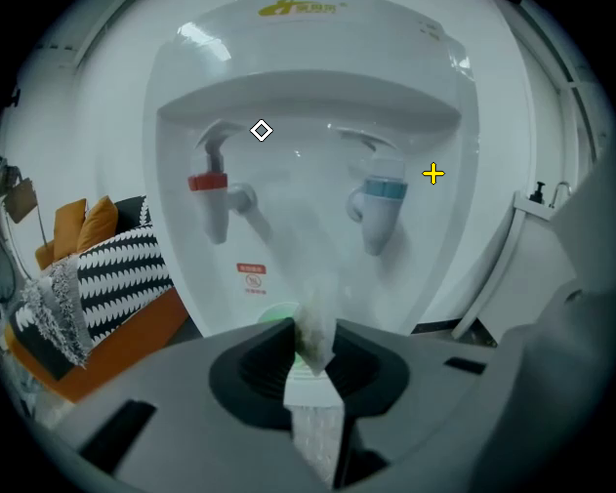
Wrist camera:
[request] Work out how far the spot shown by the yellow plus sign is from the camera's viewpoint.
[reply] roughly 9 cm
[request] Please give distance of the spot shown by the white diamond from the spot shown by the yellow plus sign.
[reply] roughly 14 cm
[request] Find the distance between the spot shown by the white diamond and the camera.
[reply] roughly 9 cm
